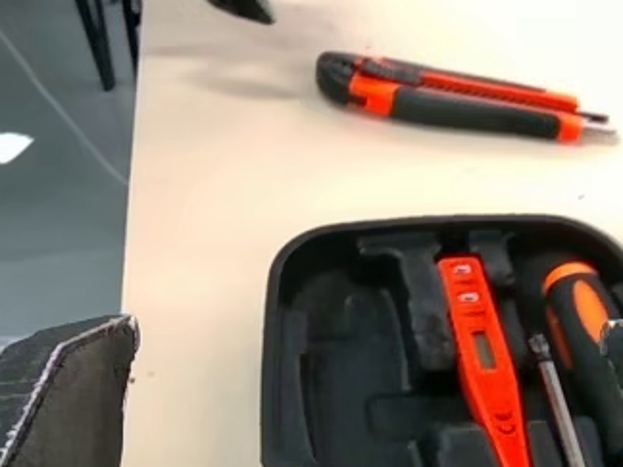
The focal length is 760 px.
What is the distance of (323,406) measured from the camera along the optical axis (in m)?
0.25

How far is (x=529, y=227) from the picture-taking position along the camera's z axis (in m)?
0.30

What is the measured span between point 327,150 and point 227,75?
7.8 cm

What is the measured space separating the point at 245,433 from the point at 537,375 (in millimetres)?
104

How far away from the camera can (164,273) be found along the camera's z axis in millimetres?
301

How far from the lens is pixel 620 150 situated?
374mm

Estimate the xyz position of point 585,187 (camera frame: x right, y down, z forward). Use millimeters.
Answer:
(126, -21, 353)

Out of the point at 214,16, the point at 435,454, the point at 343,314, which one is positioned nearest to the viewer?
the point at 435,454

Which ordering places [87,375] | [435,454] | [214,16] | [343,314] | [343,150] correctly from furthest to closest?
[214,16]
[343,150]
[343,314]
[435,454]
[87,375]

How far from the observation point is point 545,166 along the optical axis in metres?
0.36

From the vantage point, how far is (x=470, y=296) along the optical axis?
0.900ft

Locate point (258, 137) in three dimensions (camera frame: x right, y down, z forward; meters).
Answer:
(-0.025, -0.045, 0.369)

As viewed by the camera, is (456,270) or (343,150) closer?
(456,270)

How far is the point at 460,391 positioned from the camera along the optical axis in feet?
0.86

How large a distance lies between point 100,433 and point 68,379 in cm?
1.3

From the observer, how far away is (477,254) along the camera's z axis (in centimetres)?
29.2

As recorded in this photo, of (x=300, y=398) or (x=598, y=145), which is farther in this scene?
(x=598, y=145)

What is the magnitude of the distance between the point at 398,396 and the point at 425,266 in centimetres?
5.2

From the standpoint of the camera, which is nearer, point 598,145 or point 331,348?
point 331,348

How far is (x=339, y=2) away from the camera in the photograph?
46.5cm

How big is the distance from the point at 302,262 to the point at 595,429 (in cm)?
11.6

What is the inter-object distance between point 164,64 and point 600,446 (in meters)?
0.29

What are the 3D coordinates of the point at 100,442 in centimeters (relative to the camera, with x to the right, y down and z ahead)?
(-2.4, 2.4, 8.5)
